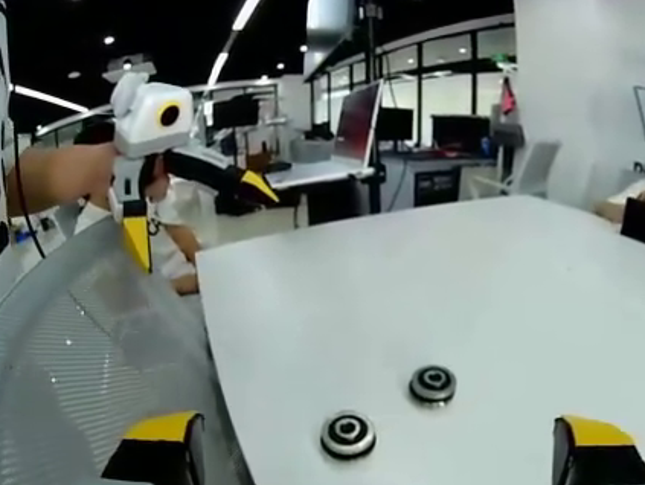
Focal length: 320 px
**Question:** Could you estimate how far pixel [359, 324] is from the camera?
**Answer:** 0.383m

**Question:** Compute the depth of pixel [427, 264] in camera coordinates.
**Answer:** 0.528m

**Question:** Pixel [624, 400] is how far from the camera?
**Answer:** 0.189m

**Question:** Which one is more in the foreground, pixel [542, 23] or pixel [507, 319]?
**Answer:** Pixel [507, 319]

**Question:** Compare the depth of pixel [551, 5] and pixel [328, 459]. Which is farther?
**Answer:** Pixel [551, 5]

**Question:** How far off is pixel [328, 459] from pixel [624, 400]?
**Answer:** 0.302m

